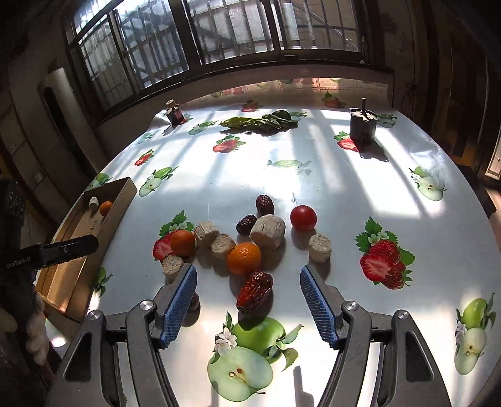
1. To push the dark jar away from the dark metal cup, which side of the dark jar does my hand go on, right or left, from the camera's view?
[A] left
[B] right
[B] right
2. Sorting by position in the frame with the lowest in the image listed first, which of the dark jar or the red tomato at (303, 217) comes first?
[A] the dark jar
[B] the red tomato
[B] the red tomato
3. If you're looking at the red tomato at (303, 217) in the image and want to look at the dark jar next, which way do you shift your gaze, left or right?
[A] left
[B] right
[A] left
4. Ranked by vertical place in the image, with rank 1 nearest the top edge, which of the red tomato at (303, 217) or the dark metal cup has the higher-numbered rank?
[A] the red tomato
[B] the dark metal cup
[A] the red tomato
